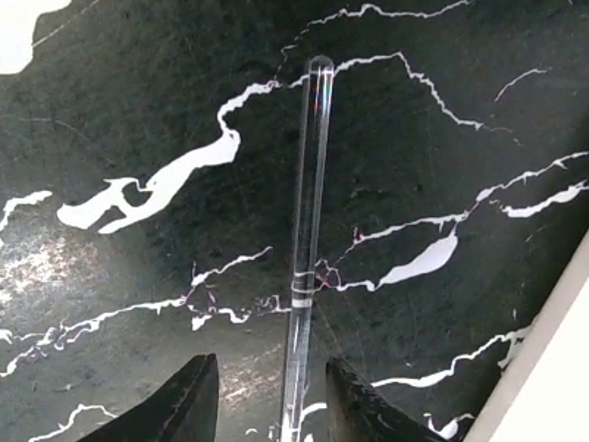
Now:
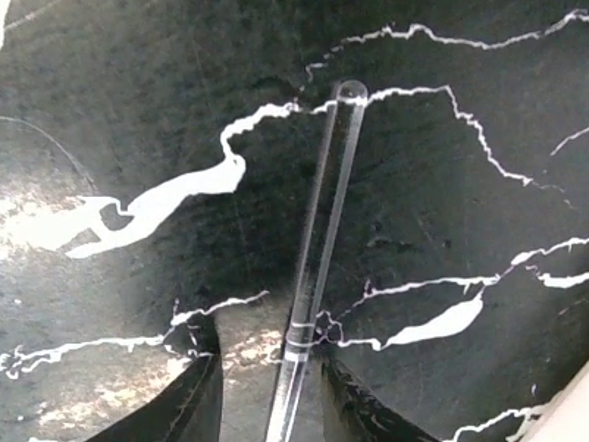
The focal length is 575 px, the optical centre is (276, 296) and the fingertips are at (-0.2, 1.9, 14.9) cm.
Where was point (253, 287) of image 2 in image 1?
[258, 244]
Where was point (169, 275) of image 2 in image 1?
[186, 241]
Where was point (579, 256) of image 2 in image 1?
[534, 187]
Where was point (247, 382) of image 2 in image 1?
[262, 330]
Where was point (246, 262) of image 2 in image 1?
[249, 222]
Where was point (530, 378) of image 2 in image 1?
[510, 303]
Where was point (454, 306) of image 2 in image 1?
[433, 243]
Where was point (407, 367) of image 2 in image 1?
[400, 304]
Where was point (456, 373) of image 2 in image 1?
[443, 306]
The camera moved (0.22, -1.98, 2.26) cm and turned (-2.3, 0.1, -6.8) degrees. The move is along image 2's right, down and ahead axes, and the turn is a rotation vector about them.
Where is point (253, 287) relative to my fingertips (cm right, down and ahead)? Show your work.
Match in image 1: (258, 244)
Lens distortion: small
With the camera's turn undone = (258, 244) rotated by (2.3, -0.1, 6.8) degrees = (265, 219)
Shift in y = 219 - 287 = -68 px
Pixels from centre = 219 - 296 = -77 px
Depth = (focal length · move down - pixels from centre · move ahead) / shift = (575 · (-1.98) - (-77) · 2.26) / (-68) = (-1138.5 - (-174.02)) / (-68) = -964.48 / (-68) = 14.2 cm
Right of the camera = (x - centre x) · depth / focal length = (253 - 276) · 14.2 / 575 = -0.6 cm
Down from the camera = (y - centre y) · depth / focal length = (287 - 296) · 14.2 / 575 = -0.2 cm
From the fingertips = (right, down, depth) - fingertips = (-0.6, -0.2, 14.2) - (-0.2, 1.9, 14.9) = (-0.4, -2.1, -0.7) cm
If I closed now, would that point be between the fingertips? no
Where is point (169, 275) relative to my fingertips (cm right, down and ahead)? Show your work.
Match in image 1: (186, 241)
Lens distortion: small
With the camera's turn undone = (186, 241) rotated by (2.3, -0.1, 6.8) degrees = (193, 207)
Shift in y = 207 - 275 = -68 px
Pixels from centre = 207 - 296 = -89 px
Depth = (focal length · move down - pixels from centre · move ahead) / shift = (575 · (-1.98) - (-89) · 2.26) / (-68) = (-1138.5 - (-201.14)) / (-68) = -937.36 / (-68) = 13.8 cm
Right of the camera = (x - centre x) · depth / focal length = (169 - 276) · 13.8 / 575 = -2.6 cm
Down from the camera = (y - centre y) · depth / focal length = (275 - 296) · 13.8 / 575 = -0.5 cm
From the fingertips = (right, down, depth) - fingertips = (-2.6, -0.5, 13.8) - (-0.2, 1.9, 14.9) = (-2.4, -2.4, -1.1) cm
If I closed now, would that point be between the fingertips? no
